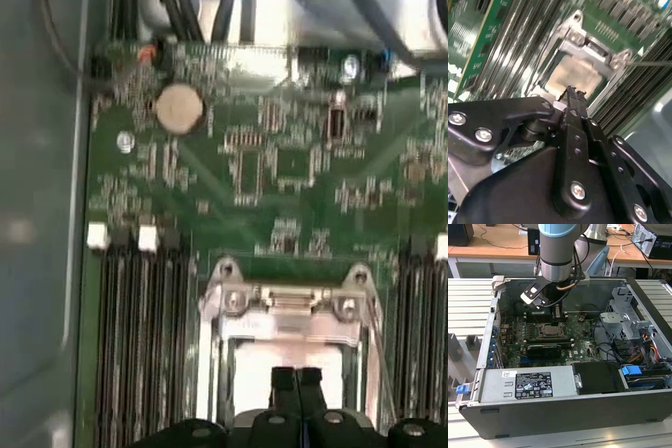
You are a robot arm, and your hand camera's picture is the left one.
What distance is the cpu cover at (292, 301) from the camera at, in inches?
7.3in
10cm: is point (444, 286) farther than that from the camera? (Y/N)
Y
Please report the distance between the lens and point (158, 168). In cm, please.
19.8cm
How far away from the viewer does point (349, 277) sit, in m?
0.186m
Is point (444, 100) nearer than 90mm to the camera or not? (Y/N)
N
